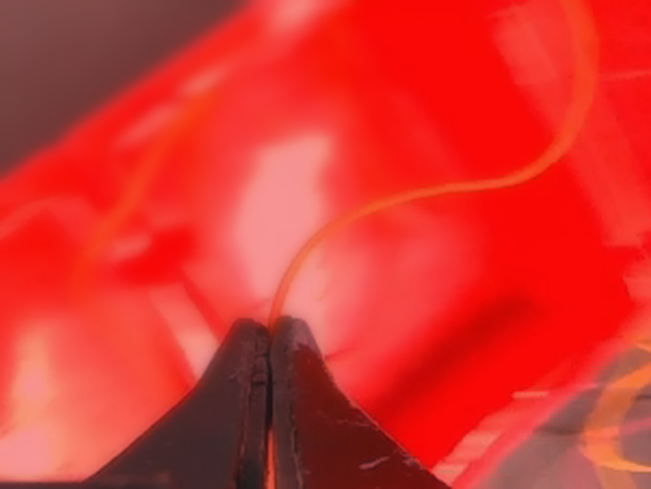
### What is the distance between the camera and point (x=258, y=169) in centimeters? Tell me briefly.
Depth: 28.7 centimetres.

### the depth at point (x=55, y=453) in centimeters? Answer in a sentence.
The camera is 27.3 centimetres from point (x=55, y=453).

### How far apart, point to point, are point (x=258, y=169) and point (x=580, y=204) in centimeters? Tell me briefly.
Straight line: 10.4 centimetres.

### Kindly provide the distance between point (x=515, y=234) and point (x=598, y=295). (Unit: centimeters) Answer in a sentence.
It comes to 3.6 centimetres.

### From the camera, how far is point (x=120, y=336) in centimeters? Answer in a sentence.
The camera is 27.7 centimetres from point (x=120, y=336).

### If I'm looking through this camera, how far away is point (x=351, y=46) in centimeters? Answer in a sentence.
It's 29.3 centimetres away.

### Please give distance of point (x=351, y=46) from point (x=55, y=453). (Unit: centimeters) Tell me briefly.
About 17.0 centimetres apart.

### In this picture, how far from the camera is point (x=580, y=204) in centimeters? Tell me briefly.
25.7 centimetres, roughly.

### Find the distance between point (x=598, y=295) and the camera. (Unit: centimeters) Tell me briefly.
28.4 centimetres, roughly.

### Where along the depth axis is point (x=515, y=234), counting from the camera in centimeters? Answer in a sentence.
I'd estimate 30.5 centimetres.

